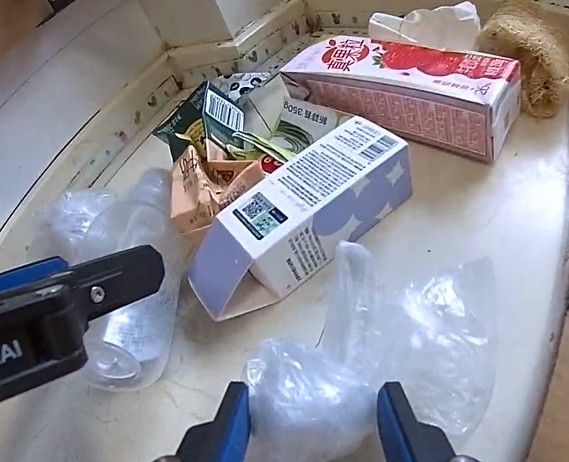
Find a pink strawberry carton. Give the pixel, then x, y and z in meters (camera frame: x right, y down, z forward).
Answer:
[408, 96], at (0.058, -0.067, 0.175)

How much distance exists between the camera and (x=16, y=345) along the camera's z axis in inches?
2.64

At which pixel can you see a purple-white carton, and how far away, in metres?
(307, 210), 0.148 metres

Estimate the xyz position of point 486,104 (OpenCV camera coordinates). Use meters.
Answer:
(0.085, -0.058, 0.147)

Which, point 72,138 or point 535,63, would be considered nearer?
point 535,63

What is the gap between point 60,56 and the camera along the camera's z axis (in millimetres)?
244

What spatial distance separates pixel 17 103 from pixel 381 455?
31.1 cm

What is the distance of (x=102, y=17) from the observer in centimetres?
26.1

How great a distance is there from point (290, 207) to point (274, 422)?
3.18 inches

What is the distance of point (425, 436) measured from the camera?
8.0 cm

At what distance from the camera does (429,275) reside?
5.86 inches

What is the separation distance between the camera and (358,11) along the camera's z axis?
0.293 metres

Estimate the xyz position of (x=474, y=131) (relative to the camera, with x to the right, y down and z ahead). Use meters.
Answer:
(0.086, -0.049, 0.162)

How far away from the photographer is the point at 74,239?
0.187m

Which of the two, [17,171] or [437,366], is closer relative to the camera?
[437,366]

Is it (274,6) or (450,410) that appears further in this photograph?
(274,6)

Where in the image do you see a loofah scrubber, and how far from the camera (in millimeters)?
[535,58], 163 millimeters

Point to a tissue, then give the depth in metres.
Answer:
(434, 19), 0.205 metres

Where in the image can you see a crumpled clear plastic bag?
[313, 413]

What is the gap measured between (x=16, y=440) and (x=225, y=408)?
0.180 meters

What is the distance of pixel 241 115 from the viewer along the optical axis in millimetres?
235

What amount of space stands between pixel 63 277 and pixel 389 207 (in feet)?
0.442
